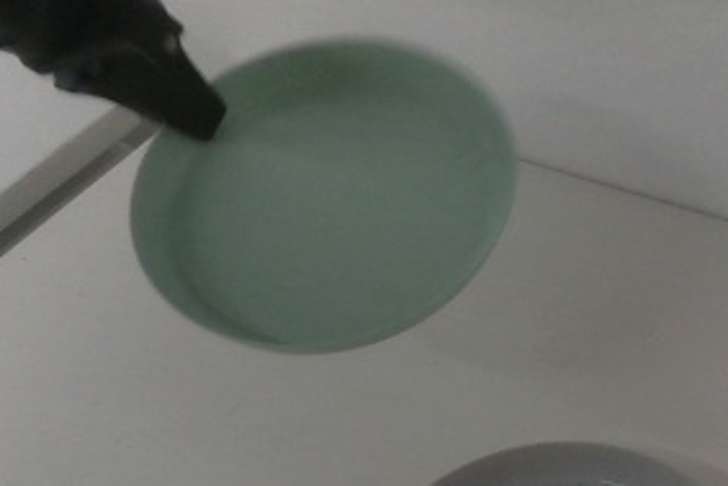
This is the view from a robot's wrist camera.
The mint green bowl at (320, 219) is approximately 169 millimeters in width.
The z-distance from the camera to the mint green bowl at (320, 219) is 538 millimeters.
